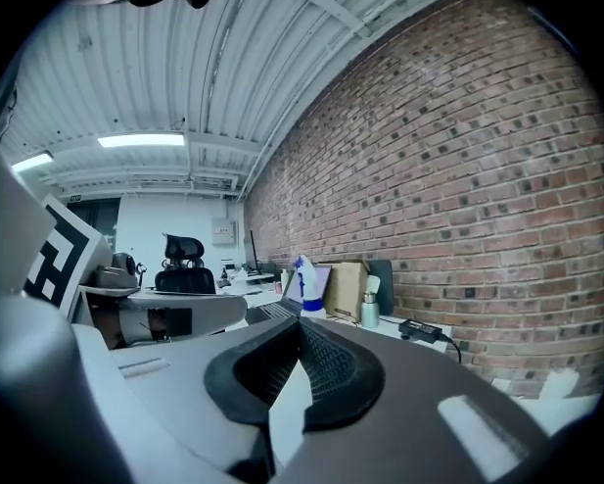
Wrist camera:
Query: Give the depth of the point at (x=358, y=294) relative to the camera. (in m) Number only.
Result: 0.532
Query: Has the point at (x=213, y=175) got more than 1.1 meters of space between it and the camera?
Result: yes
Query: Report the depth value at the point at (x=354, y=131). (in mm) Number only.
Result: 747
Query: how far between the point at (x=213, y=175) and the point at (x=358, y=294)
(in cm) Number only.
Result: 273.7
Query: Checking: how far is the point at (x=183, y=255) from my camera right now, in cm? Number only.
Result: 72.9
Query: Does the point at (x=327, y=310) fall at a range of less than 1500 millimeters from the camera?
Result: yes
